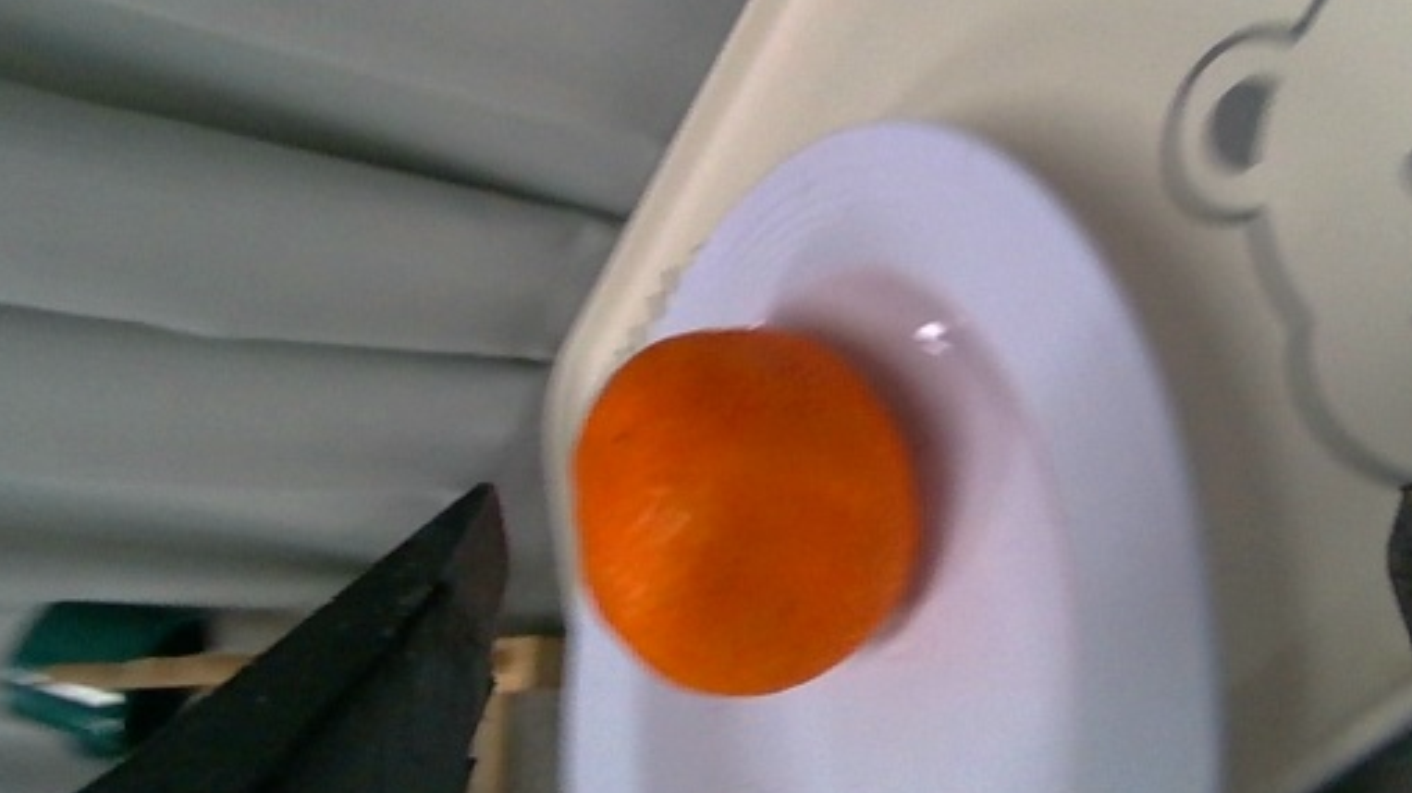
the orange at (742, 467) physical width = 67 mm
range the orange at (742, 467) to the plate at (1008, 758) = 75 mm
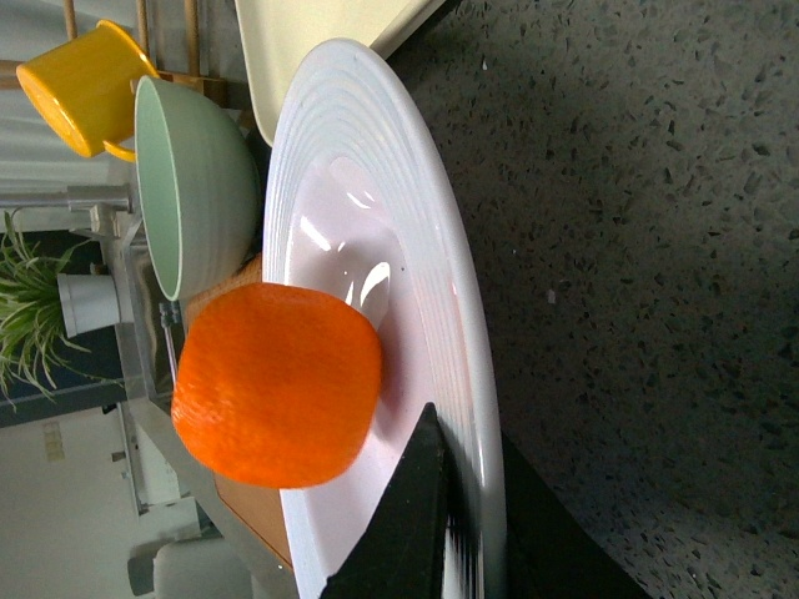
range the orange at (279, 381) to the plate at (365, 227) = 62 mm
